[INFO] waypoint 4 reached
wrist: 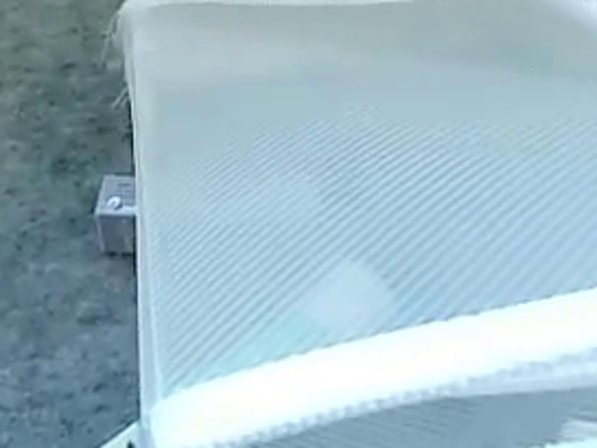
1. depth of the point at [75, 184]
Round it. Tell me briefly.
Around 29 cm.
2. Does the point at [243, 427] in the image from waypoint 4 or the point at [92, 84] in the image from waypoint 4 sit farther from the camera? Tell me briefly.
Probably the point at [92, 84] in the image from waypoint 4.
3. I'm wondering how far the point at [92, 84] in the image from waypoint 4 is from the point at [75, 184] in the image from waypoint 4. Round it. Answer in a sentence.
I get 4 cm.
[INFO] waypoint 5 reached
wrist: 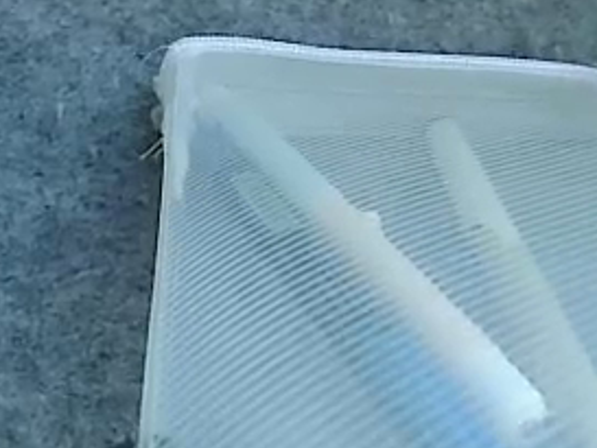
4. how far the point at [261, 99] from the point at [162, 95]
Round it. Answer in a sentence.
It comes to 3 cm.
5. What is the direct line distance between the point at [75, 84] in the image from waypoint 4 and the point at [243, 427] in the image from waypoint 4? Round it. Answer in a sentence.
It comes to 22 cm.
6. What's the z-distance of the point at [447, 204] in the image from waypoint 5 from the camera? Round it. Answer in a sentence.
It's roughly 26 cm from the lens.
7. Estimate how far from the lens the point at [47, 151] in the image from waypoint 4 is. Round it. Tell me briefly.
Maybe 30 cm.
